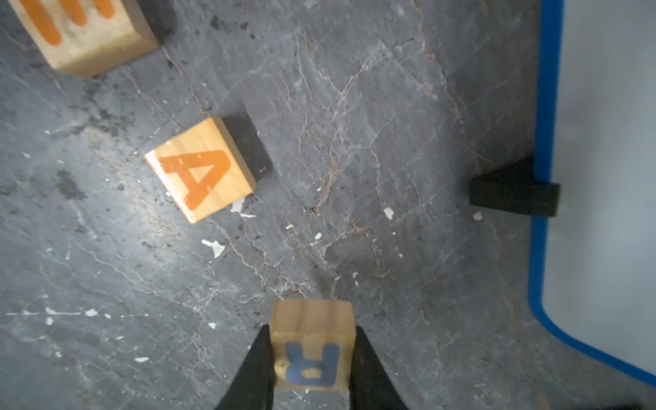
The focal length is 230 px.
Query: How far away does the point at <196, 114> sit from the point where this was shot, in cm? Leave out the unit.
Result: 9.4
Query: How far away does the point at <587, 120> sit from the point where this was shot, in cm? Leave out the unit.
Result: 8.2
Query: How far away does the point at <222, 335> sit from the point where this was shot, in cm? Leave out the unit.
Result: 13.0
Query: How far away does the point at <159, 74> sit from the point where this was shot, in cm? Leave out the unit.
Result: 8.8
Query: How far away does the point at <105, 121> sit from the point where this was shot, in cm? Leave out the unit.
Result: 9.1
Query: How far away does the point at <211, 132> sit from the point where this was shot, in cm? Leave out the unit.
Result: 8.4
